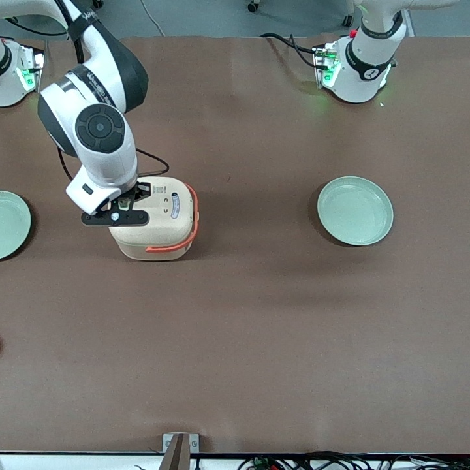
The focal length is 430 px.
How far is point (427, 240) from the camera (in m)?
1.128
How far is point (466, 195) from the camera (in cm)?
116.8
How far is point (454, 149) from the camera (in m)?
1.219
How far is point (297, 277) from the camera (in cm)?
109.2
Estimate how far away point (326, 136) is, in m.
1.243
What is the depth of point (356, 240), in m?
1.116
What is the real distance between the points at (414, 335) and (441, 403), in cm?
15.6
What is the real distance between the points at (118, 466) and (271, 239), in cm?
65.3
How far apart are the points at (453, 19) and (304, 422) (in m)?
2.557
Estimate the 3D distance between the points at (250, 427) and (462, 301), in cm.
61.2
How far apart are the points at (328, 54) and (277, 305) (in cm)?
76.4
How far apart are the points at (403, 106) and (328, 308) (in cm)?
67.0
